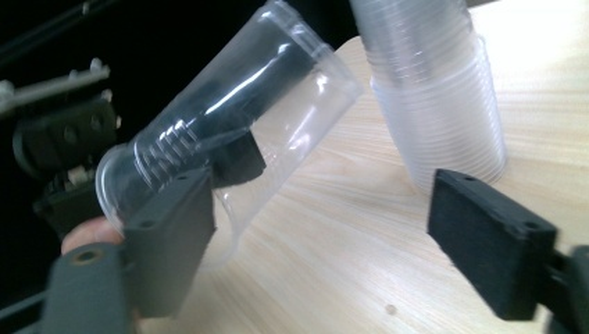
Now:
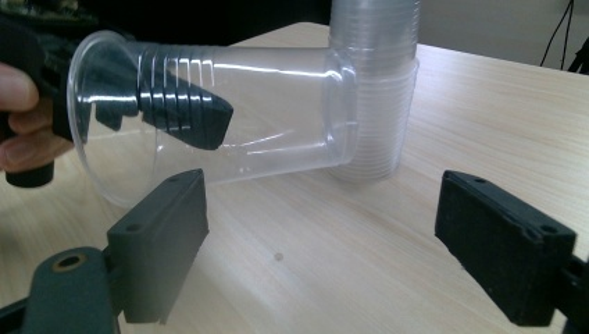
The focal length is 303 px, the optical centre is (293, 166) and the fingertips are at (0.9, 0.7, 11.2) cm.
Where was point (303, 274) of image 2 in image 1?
[422, 327]
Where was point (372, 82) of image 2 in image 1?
[435, 86]
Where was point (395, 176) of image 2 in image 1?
[507, 174]
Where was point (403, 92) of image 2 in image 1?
[478, 79]
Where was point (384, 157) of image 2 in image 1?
[484, 158]
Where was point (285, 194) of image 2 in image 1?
[380, 231]
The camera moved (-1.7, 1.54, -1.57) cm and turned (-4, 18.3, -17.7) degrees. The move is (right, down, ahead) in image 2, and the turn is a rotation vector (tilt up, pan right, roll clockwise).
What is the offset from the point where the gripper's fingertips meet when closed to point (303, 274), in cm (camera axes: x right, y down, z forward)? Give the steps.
Same point in image 1: (422, 327)
Lens distortion: small
Without the rotation = (422, 327) rotated by (4, -18.3, 17.7) degrees = (271, 308)
Parallax in y = 308 - 274 = 34 px
Pixels from centre = 308 - 166 = 142 px
Depth = (focal length * move down - pixels from centre * move ahead) / parallax = (303 * 1.54 - 142 * (-1.57)) / 34 = (466.62 - (-222.94)) / 34 = 689.56 / 34 = 20.3 cm
Right of the camera = (x - centre x) * depth / focal length = (303 - 293) * 20.3 / 303 = 0.7 cm
Down from the camera = (y - centre y) * depth / focal length = (274 - 166) * 20.3 / 303 = 7.2 cm
Offset = (right, down, depth) - fingertips = (0.7, 7.2, 20.3) - (0.9, 0.7, 11.2) = (-0.2, 6.5, 9.1) cm
Would the fingertips close on that exact spot? no
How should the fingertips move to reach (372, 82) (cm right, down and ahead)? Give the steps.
Same point in image 1: (435, 86)
Lens distortion: small
Without the rotation = (435, 86) rotated by (4, -18.3, 17.7) degrees = (350, 102)
Parallax in x = 350 - 372 = -22 px
Pixels from centre = 350 - 293 = 57 px
Depth = (focal length * move right - pixels from centre * move ahead) / parallax = (303 * (-1.7) - 57 * (-1.57)) / (-22) = (-515.1 - (-89.49)) / (-22) = -425.61 / (-22) = 19.3 cm
Right of the camera = (x - centre x) * depth / focal length = (372 - 293) * 19.3 / 303 = 5.0 cm
Down from the camera = (y - centre y) * depth / focal length = (82 - 166) * 19.3 / 303 = -5.4 cm
Offset = (right, down, depth) - fingertips = (5.0, -5.4, 19.3) - (0.9, 0.7, 11.2) = (4.1, -6.1, 8.1) cm
Would the fingertips close on that exact spot? no
